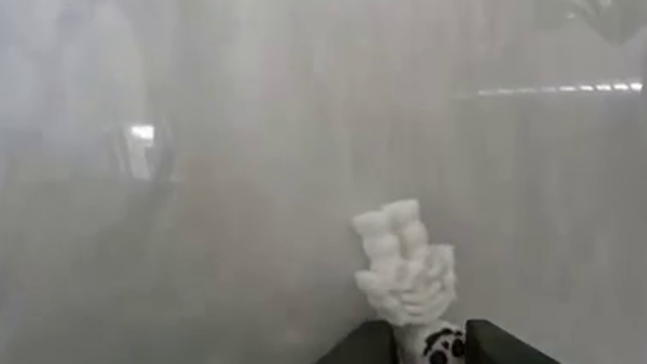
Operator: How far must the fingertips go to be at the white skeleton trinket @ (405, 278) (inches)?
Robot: I estimate 0.6 in.
